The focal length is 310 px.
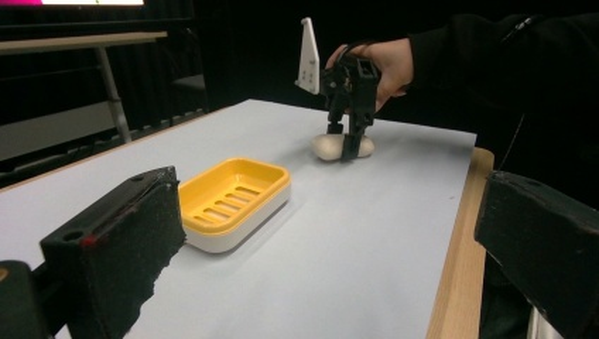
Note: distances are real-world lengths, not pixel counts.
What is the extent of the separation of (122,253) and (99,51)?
1.65 metres

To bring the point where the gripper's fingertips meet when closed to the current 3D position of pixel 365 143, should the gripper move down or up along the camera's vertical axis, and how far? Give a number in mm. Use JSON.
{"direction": "up", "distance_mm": 44}

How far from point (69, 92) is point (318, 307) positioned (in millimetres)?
2127

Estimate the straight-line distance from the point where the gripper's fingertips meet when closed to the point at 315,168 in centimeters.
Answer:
32.0

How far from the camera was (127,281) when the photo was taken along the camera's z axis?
6.7cm

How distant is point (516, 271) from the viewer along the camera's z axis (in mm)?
78

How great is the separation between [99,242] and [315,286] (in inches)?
8.33

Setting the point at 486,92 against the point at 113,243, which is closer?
the point at 113,243

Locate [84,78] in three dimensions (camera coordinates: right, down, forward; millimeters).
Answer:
(-1269, -538, 1799)

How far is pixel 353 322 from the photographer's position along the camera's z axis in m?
0.22

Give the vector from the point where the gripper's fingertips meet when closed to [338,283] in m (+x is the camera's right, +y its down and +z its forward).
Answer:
(0.022, 0.086, 0.136)

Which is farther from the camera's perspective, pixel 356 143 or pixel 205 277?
pixel 356 143

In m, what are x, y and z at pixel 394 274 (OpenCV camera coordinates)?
(0.081, 0.089, 0.255)

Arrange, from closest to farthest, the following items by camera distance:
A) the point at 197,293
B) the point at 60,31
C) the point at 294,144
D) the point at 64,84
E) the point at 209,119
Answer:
the point at 197,293 < the point at 294,144 < the point at 209,119 < the point at 60,31 < the point at 64,84

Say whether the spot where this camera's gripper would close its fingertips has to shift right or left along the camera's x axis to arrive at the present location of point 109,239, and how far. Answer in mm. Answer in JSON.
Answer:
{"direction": "left", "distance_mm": 49}

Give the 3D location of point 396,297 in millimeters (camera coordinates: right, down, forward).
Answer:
(76, 99, 235)

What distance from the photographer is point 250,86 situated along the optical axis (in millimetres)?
1156

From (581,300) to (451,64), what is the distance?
0.38 meters

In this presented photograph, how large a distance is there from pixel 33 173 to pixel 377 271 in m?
2.25

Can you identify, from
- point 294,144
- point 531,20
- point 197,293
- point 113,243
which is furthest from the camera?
point 294,144

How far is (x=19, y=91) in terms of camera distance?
163.3cm

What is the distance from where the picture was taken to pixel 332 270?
10.26 inches

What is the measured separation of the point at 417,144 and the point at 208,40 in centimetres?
105.8

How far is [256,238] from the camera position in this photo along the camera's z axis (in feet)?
0.98

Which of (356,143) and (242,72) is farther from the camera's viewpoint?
(242,72)

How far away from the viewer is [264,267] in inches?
10.44

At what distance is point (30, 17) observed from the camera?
1681mm
